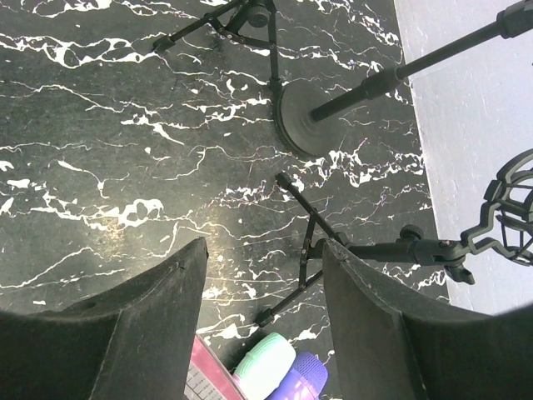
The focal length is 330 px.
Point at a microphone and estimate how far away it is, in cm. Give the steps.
Pixel: (265, 364)
Opposite edges: (250, 351), (279, 383)
Size in the image = √((279 − 250)² + (383 − 351)²) = 43 px
True size ≈ 4.4 cm
Depth = focal length × true size / size in the image = 330 × 4.4 / 43 = 33.8 cm
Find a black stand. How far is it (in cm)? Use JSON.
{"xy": [304, 131], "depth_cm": 42.9}
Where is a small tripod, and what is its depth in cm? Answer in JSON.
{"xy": [265, 17], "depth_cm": 31.9}
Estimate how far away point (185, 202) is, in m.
0.345
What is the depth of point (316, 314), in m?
0.424
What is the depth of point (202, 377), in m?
0.214
